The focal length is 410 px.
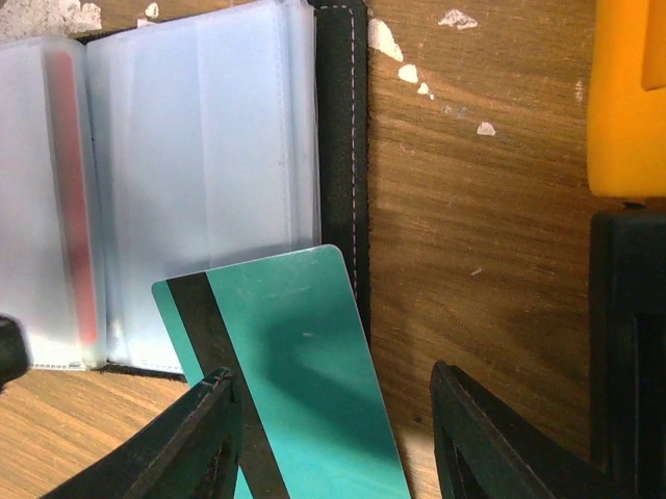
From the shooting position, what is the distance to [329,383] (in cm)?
10.1

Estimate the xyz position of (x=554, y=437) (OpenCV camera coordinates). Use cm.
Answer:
(5.4, 4.6, 9.9)

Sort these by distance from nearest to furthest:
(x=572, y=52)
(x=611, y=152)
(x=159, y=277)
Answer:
(x=611, y=152) < (x=572, y=52) < (x=159, y=277)

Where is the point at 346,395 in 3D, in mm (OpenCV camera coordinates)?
(3, 36, 101)

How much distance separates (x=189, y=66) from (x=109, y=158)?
36 mm

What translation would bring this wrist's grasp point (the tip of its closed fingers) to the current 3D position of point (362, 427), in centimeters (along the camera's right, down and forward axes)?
(0.7, 1.2, 0.7)

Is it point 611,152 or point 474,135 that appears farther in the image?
point 474,135

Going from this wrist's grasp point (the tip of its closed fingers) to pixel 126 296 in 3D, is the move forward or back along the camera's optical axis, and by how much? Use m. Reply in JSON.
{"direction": "forward", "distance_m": 0.023}

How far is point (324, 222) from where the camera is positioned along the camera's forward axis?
101 mm

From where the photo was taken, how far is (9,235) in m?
0.125

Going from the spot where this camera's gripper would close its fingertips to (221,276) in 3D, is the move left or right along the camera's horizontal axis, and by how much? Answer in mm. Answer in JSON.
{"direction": "left", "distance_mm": 29}

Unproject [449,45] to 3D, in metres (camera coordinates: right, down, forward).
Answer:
(0.027, -0.049, 0.097)

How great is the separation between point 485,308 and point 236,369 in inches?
2.60

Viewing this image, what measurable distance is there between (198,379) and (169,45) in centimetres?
9.0

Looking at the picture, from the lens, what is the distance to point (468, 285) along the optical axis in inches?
3.99

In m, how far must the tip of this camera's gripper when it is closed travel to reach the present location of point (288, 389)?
0.016

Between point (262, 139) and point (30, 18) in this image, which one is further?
point (30, 18)

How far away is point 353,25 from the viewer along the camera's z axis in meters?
0.098

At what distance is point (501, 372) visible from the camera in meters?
0.101

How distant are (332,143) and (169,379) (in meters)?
0.089

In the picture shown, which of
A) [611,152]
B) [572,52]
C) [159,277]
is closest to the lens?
[611,152]

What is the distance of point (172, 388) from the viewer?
0.128 metres

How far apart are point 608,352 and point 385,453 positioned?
0.060m

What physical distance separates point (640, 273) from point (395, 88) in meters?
0.067

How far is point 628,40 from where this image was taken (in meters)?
0.060

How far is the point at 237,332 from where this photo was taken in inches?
4.10
